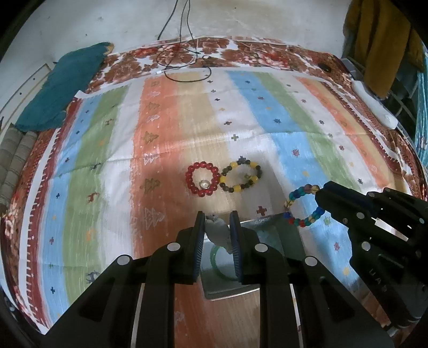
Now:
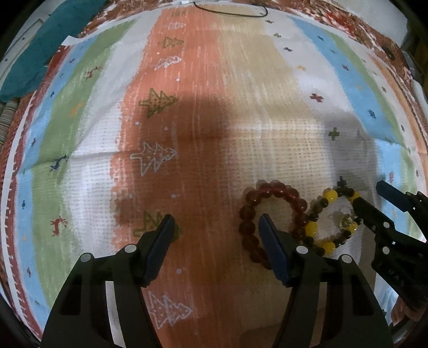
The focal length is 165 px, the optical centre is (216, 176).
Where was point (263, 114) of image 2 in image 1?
[195, 137]
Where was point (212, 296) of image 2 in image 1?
[175, 210]
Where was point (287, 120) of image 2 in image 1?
[206, 137]
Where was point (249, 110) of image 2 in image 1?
[190, 136]
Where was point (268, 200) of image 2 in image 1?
[198, 169]
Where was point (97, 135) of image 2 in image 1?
[121, 152]
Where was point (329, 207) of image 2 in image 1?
[234, 170]
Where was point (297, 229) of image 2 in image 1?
[214, 179]
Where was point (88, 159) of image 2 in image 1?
[118, 161]
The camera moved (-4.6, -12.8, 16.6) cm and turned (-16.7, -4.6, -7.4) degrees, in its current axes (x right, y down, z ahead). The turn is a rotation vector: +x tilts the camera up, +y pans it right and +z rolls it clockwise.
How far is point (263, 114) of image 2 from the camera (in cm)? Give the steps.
Match in image 1: (195, 137)
Lens distortion: too large to triangulate
Depth ≈ 15.0 cm
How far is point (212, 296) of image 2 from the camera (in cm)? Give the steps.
Match in image 1: (175, 210)
Lens distortion: too large to triangulate
Depth ≈ 10.8 cm
